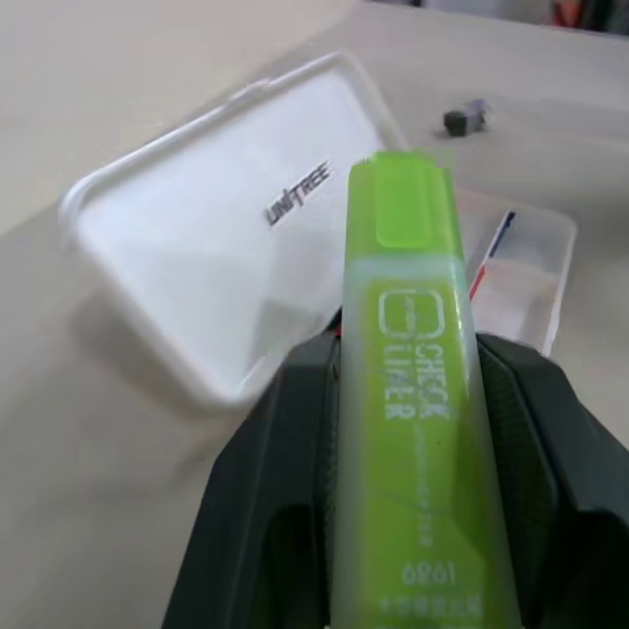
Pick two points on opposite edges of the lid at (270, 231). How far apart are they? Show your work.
Real size: about 9.2 cm
Opposite edges: (193, 120), (330, 317)
Size in pixels = sqrt((330 - 193)^2 + (317 - 120)^2) = 240 px
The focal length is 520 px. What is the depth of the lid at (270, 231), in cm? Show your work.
Depth = focal length * real size / size in pixels = 520 * 9.2 / 240 = 19.9 cm
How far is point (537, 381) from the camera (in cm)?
7.4
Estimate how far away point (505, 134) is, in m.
0.404
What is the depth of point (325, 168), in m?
0.249
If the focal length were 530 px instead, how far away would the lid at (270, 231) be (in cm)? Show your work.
Depth = focal length * real size / size in pixels = 530 * 9.2 / 240 = 20.3 cm
